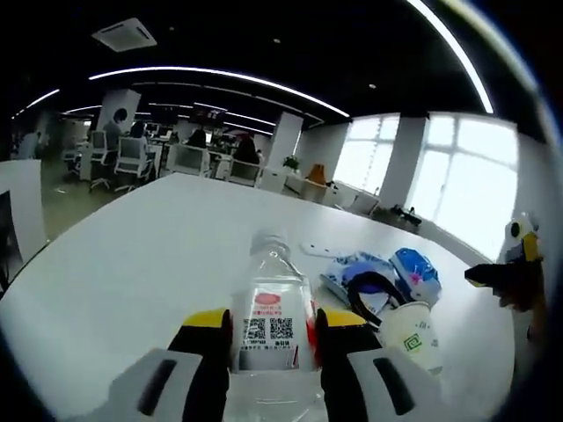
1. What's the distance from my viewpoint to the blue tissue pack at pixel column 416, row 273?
28.0cm
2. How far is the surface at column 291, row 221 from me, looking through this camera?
55.0cm
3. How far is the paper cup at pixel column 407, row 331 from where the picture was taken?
12.2cm
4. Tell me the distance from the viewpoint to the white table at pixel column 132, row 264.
18.2cm
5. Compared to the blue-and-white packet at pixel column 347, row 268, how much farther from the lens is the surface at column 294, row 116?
483.5cm
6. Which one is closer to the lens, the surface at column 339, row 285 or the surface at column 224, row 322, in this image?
the surface at column 224, row 322
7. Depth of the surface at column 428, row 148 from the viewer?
213.6cm
